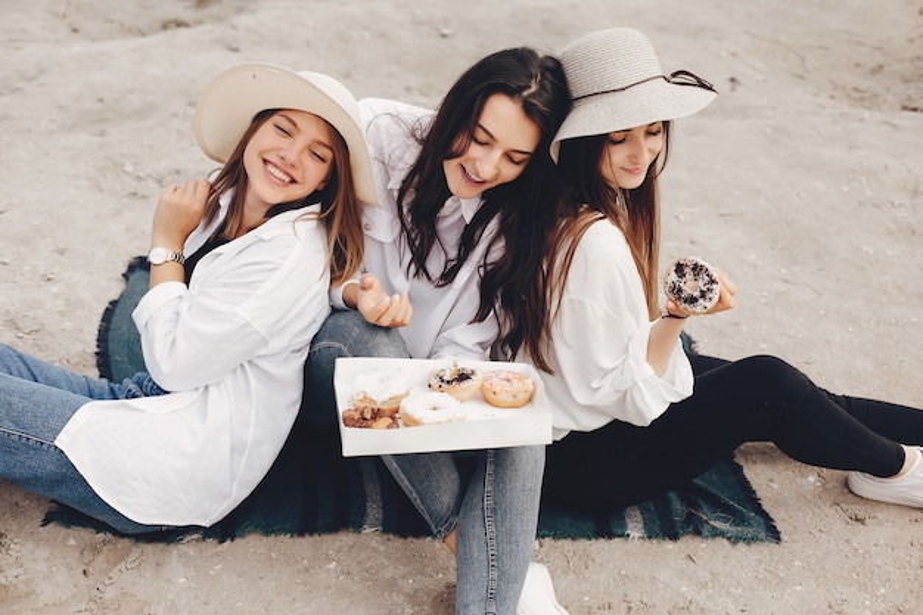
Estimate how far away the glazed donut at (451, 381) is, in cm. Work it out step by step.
Endpoints: (432, 373), (479, 392)
Real size ~ 12.7 cm
Size in pixels = sqrt((479 - 432)**2 + (392 - 373)**2) = 51 px
Focal length ~ 880 px
Depth = focal length * real size / size in pixels = 880 * 12.7 / 51 = 219.1 cm
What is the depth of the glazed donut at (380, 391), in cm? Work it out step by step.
Endpoints: (353, 391), (409, 391)
Real size ~ 14.1 cm
Size in pixels = 409 - 353 = 56 px
Depth = focal length * real size / size in pixels = 880 * 14.1 / 56 = 221.6 cm
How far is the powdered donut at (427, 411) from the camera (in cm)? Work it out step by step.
Endpoints: (398, 410), (461, 404)
Real size ~ 15.2 cm
Size in pixels = sqrt((461 - 398)**2 + (410 - 404)**2) = 63 px
Depth = focal length * real size / size in pixels = 880 * 15.2 / 63 = 212.3 cm
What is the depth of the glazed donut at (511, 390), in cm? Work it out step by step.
Endpoints: (479, 388), (535, 388)
Real size ~ 14.1 cm
Size in pixels = 535 - 479 = 56 px
Depth = focal length * real size / size in pixels = 880 * 14.1 / 56 = 221.6 cm
